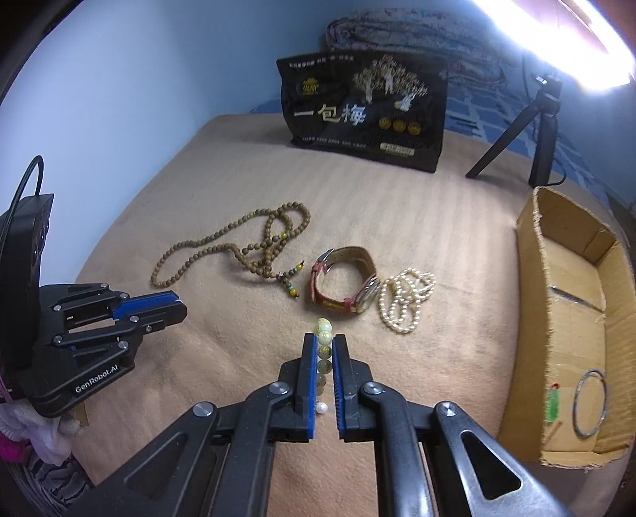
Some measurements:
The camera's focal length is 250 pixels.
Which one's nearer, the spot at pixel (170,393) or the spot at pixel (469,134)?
spot at pixel (170,393)

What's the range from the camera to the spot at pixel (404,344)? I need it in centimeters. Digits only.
18.0

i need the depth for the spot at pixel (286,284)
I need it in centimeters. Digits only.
22.2

